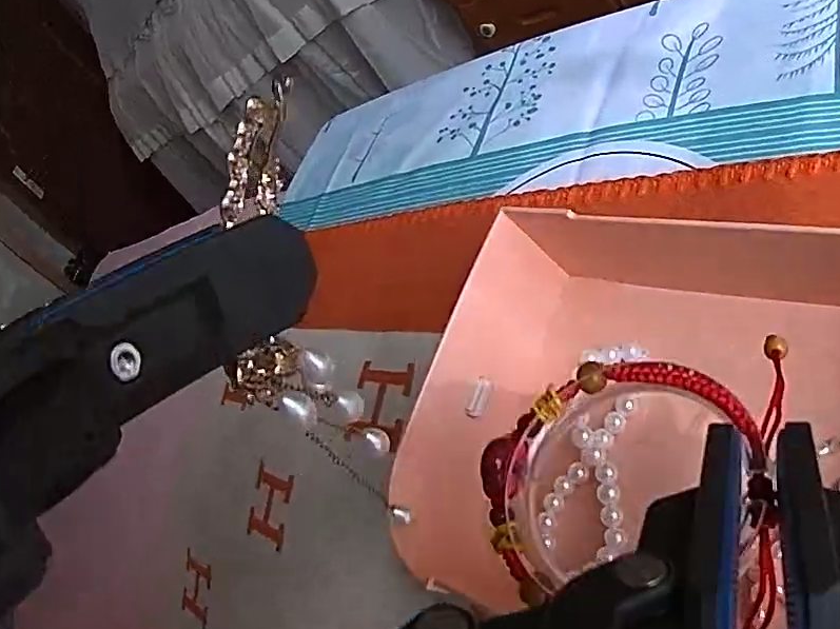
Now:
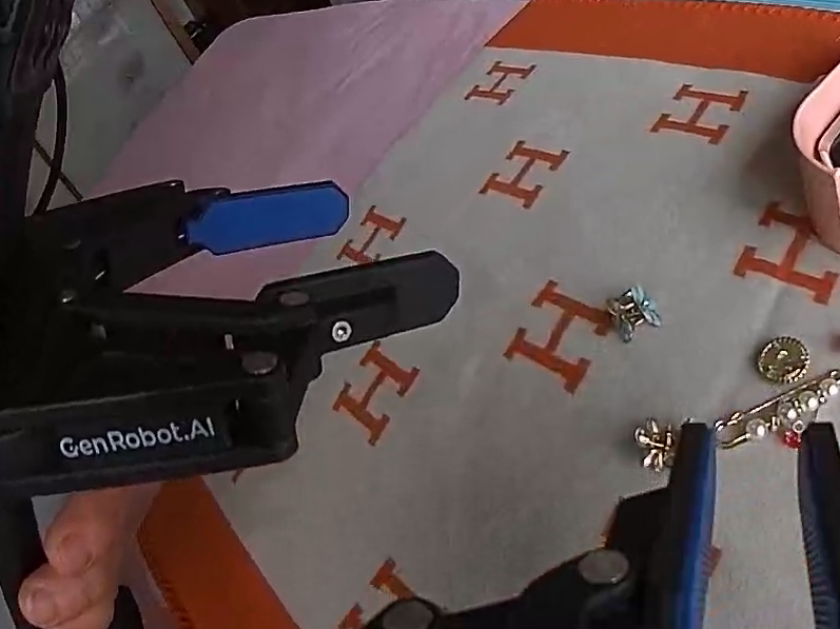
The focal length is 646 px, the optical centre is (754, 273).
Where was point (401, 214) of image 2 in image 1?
[207, 558]
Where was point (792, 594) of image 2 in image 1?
out of view
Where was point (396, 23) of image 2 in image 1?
hidden
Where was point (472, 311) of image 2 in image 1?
out of view
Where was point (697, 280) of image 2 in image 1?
out of view
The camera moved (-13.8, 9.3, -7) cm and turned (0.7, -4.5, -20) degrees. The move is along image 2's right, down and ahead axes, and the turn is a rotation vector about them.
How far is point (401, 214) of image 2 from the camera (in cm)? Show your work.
Match in image 1: (207, 558)
Lens distortion: too large to triangulate
Estimated depth ≈ 35.4 cm
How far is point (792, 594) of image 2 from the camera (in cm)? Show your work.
Match in image 1: out of view, so can't triangulate
Estimated depth ≈ 19.2 cm
